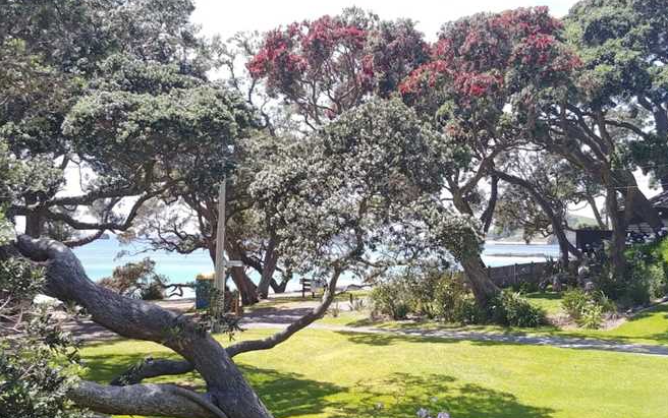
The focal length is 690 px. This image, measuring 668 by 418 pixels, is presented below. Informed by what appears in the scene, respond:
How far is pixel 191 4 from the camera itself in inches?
998

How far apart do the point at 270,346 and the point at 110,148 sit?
25.2ft

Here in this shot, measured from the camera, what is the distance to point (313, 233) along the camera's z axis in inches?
514

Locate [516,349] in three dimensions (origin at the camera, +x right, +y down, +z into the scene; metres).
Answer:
(5.50, 4.22, 20.65)

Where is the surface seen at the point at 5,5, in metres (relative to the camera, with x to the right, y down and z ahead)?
(-6.05, -3.76, 12.73)

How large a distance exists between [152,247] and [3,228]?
34952 mm

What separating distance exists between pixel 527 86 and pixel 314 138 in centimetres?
1441

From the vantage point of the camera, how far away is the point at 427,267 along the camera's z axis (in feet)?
47.3

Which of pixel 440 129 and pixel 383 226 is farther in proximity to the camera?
pixel 440 129

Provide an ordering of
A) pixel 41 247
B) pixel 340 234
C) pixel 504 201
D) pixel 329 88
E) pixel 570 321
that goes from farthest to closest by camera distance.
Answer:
pixel 504 201
pixel 329 88
pixel 570 321
pixel 340 234
pixel 41 247

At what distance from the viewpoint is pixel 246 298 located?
34849mm

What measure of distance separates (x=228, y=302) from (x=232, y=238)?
1080cm

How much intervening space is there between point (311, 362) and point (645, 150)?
69.4ft

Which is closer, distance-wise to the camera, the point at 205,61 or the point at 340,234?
the point at 340,234

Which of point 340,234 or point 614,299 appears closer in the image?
point 340,234

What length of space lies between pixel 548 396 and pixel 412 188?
572 centimetres

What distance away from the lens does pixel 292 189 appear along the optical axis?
1383cm

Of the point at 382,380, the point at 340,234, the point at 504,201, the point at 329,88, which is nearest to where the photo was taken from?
the point at 340,234

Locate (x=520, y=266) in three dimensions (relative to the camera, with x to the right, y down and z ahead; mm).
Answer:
(10402, 3227, 38041)

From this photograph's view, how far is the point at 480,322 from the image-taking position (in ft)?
88.1

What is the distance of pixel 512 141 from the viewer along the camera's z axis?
30.3m

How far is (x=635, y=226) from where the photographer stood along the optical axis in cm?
4025

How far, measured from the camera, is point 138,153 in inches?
661
